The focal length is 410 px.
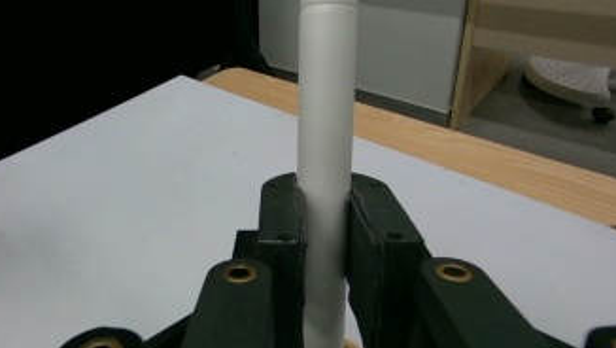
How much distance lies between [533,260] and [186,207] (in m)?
0.279

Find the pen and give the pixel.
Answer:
[327,144]

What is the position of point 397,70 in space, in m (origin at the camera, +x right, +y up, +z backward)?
(0.336, 0.388, -1.578)

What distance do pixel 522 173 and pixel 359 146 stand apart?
0.157m

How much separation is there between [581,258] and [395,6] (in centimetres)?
133.8

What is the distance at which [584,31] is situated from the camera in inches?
47.33

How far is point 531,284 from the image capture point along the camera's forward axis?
0.921 ft

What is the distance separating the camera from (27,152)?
1.501ft

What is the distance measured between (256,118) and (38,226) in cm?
25.1

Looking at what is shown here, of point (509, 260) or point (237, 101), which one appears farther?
point (237, 101)

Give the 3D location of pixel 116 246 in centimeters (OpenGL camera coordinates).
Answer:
(-15.9, -6.0, -32.8)

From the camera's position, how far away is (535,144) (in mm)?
1494

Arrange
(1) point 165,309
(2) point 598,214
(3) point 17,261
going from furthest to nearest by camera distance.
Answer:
(2) point 598,214, (3) point 17,261, (1) point 165,309

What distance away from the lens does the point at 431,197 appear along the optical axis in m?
0.356

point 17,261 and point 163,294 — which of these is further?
point 17,261

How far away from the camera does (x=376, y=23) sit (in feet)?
5.041

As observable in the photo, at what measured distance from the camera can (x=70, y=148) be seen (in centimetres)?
45.6

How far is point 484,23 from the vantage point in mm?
1344
